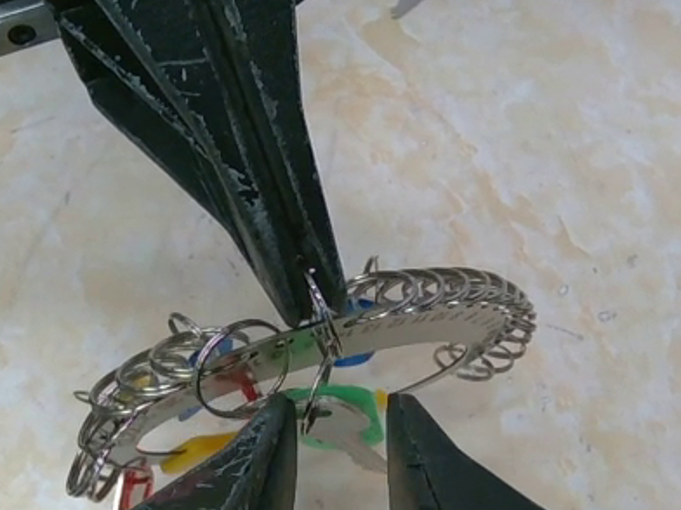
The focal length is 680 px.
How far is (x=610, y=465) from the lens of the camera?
0.970 feet

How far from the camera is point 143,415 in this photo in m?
0.155

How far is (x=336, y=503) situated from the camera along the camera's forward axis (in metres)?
0.267

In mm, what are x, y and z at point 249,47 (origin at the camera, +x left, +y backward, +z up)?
(16, -121, 35)

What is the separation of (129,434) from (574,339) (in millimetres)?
228

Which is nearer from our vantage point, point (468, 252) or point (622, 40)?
point (468, 252)

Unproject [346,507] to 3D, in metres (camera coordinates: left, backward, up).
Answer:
(-0.002, -0.267, -0.102)

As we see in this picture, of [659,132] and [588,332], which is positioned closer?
[588,332]

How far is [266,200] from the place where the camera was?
130 mm

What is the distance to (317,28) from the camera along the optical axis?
1.225ft

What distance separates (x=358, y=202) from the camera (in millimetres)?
331

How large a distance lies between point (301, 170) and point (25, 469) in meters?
0.193

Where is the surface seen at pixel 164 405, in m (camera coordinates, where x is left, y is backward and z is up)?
(0.040, -0.155, -0.035)

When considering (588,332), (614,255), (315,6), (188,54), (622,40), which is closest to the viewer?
(188,54)

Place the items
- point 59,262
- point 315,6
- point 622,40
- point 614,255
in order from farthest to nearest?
1. point 622,40
2. point 315,6
3. point 614,255
4. point 59,262

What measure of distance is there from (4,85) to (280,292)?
0.251 meters

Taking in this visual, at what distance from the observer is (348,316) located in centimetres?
15.2

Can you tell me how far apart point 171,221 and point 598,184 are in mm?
221

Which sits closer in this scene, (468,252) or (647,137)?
(468,252)

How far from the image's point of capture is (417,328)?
0.554ft

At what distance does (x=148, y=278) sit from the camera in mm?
295

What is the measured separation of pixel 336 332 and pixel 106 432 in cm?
5.9
